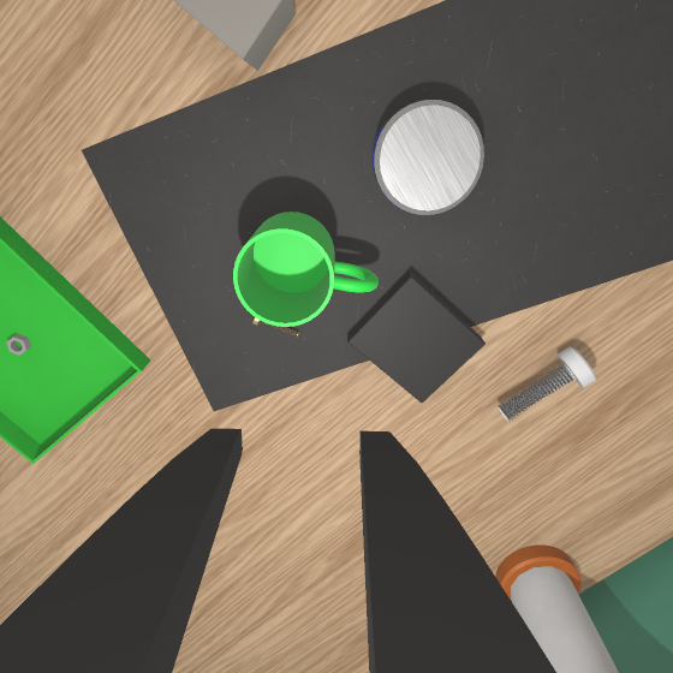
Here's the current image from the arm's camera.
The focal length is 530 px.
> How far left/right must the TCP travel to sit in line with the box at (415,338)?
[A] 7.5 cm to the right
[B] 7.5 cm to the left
[A]
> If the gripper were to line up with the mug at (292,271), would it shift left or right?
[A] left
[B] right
[A]
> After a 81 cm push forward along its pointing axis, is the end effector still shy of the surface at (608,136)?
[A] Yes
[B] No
[B]
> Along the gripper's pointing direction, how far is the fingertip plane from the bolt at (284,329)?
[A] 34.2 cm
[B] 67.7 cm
[A]
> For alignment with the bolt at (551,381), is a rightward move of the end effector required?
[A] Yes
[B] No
[A]
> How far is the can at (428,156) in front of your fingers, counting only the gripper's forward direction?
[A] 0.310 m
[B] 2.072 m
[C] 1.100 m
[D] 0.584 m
[A]
